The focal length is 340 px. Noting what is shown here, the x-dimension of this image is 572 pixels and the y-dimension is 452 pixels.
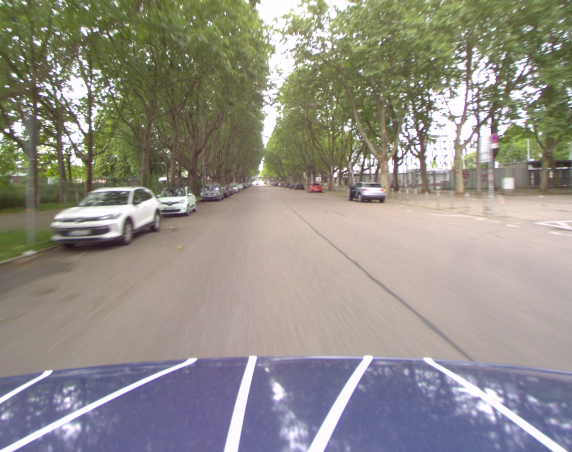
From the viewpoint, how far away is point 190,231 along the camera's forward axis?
12.3 meters

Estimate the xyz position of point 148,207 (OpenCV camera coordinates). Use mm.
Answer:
(-4626, -626, 10936)

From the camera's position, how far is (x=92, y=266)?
7.32 metres

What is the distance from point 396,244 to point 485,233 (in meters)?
4.21

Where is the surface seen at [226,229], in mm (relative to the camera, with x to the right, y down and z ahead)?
(-2278, 91, 12556)

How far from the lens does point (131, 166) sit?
63696mm

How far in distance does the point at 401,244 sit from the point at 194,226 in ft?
26.1

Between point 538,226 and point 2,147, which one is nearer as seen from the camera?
point 538,226

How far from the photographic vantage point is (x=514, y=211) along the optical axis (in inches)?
753

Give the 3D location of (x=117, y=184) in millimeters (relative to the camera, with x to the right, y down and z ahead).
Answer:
(-18000, -4343, 34197)

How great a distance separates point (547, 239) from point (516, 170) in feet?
138

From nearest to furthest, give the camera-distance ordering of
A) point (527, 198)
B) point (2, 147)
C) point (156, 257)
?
point (156, 257)
point (527, 198)
point (2, 147)

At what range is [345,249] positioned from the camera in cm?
875

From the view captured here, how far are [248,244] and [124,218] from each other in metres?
3.45

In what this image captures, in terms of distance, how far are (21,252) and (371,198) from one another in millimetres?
21777

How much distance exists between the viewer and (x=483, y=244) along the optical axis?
9870mm

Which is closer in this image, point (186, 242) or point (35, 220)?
point (186, 242)

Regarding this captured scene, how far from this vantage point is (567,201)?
2334 centimetres

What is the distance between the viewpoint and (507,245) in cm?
954

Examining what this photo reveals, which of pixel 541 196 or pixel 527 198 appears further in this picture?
pixel 541 196

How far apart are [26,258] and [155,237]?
12.3 feet

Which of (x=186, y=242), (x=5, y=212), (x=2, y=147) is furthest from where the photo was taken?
(x=2, y=147)

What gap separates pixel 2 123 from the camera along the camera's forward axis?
67.6 ft
